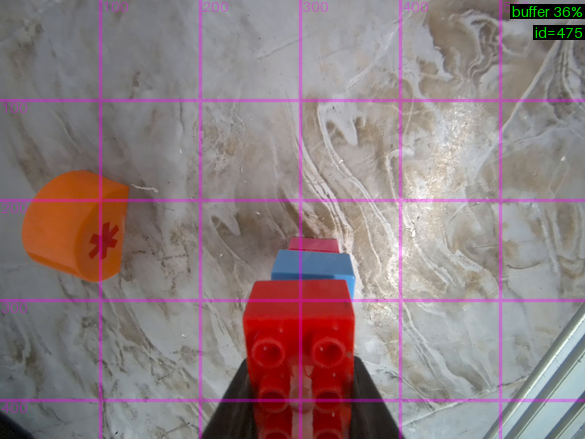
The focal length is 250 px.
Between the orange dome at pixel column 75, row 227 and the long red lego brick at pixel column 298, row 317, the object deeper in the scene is the orange dome.
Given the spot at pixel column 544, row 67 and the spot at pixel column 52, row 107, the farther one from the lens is the spot at pixel column 52, row 107.
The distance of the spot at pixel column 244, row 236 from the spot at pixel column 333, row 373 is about 12 centimetres.
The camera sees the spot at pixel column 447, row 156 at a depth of 15 centimetres.
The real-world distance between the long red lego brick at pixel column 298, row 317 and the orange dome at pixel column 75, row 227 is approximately 15 centimetres.
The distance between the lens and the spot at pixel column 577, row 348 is 17 centimetres.
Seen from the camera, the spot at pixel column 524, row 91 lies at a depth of 14 centimetres.
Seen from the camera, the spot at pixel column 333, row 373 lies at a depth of 7 centimetres.
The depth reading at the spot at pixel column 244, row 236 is 18 centimetres.
